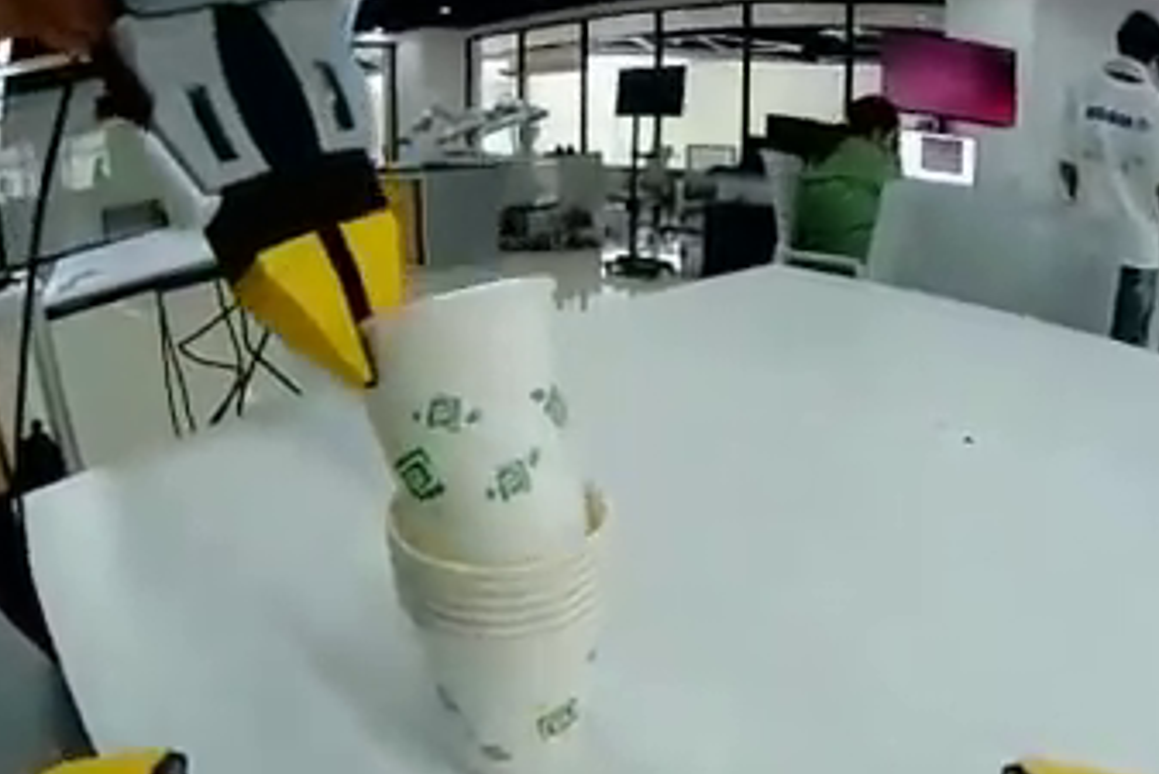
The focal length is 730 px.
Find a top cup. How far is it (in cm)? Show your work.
Position in the image: (466, 397)
Edge pixels: (452, 295), (495, 563)
Size in pixels = √((495 - 452)² + (563 - 295)²) = 271 px
True size ≈ 8.0 cm
Depth = focal length · true size / size in pixels = 730 · 8.0 / 271 = 21.5 cm
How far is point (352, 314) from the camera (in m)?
0.203
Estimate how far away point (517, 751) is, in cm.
24.3
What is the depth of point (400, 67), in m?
5.085
